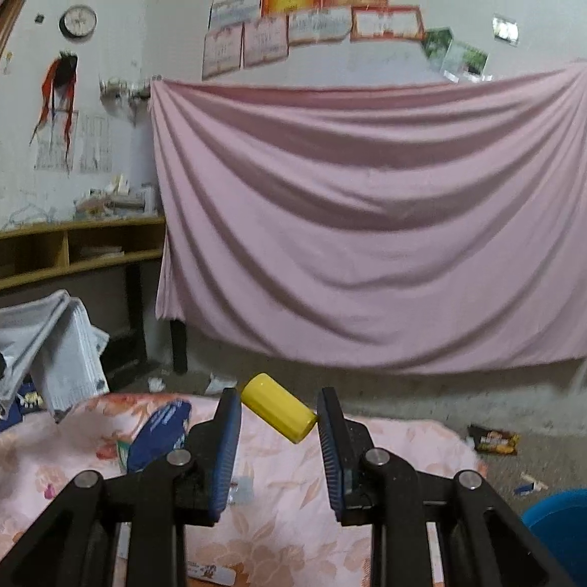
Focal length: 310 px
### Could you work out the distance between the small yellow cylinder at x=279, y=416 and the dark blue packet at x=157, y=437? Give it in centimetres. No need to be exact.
17

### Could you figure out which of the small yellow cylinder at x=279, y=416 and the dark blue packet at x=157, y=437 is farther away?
dark blue packet

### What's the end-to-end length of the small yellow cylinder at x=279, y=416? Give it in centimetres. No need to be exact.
3

